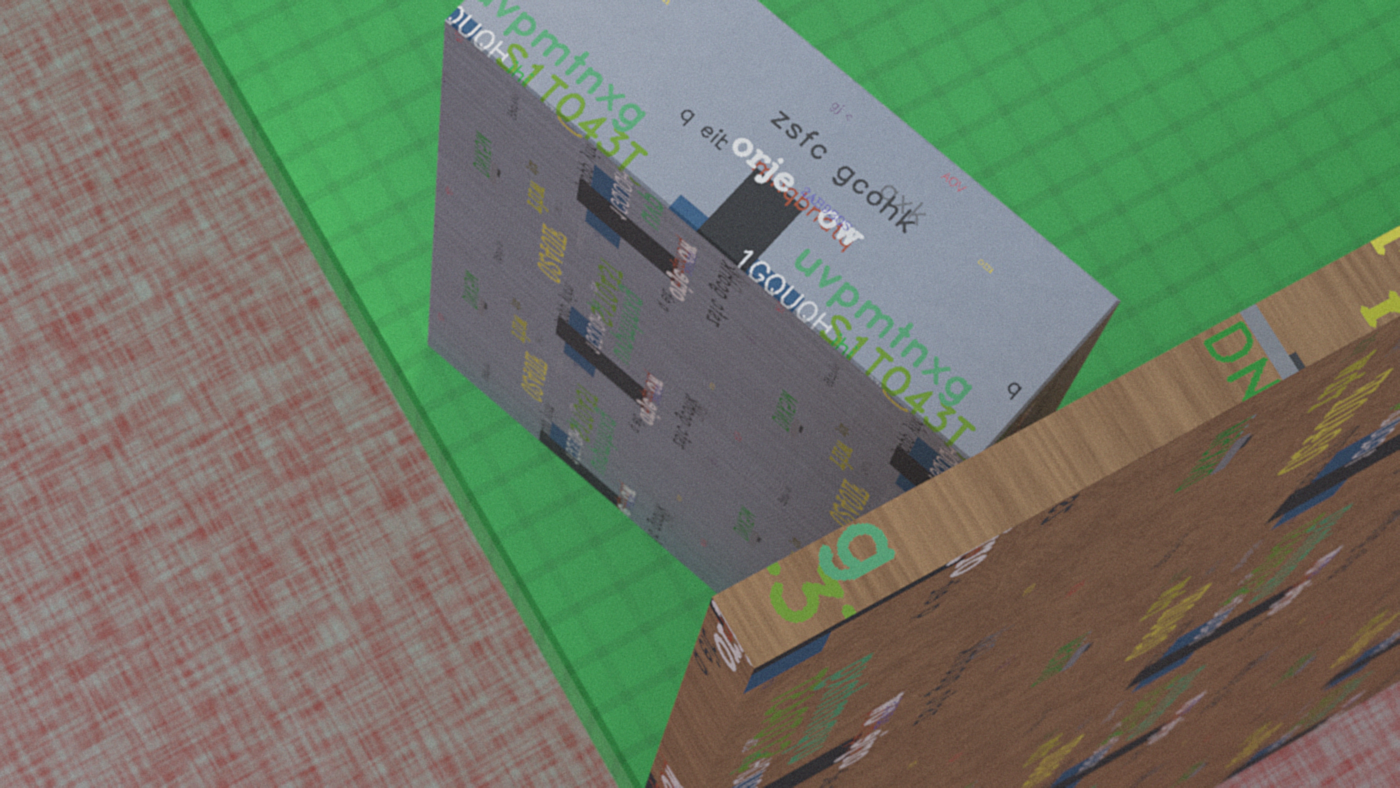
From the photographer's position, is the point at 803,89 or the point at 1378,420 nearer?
the point at 803,89

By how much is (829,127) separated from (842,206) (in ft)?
0.072

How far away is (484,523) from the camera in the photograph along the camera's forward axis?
3.851ft

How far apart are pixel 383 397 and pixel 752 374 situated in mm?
1076

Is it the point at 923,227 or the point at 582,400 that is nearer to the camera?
the point at 923,227

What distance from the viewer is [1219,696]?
155.3 centimetres

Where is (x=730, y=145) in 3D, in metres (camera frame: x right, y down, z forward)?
(0.008, -0.064, 0.939)

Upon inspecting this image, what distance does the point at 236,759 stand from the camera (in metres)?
1.972

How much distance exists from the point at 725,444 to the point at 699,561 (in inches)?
4.59

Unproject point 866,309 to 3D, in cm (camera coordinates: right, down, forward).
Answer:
(4.2, -2.2, 92.8)

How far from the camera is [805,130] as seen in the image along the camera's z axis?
3.091ft

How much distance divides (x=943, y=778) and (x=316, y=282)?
2.830ft

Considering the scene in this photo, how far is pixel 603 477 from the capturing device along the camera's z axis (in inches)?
45.73

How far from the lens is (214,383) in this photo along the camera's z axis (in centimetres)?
203.7

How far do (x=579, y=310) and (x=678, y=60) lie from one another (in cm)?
12.4

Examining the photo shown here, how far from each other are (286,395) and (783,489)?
1.030m

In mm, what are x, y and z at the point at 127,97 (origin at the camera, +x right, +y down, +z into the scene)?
(-327, -170, 2086)

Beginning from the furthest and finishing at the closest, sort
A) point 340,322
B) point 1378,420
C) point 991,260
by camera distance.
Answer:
point 340,322 → point 1378,420 → point 991,260

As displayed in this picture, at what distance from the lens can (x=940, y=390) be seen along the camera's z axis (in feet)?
3.029

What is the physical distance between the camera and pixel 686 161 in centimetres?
93.6

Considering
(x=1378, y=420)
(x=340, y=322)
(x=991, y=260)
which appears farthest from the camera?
(x=340, y=322)

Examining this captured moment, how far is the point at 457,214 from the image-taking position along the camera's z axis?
106.1 centimetres

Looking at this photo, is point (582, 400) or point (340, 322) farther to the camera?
point (340, 322)
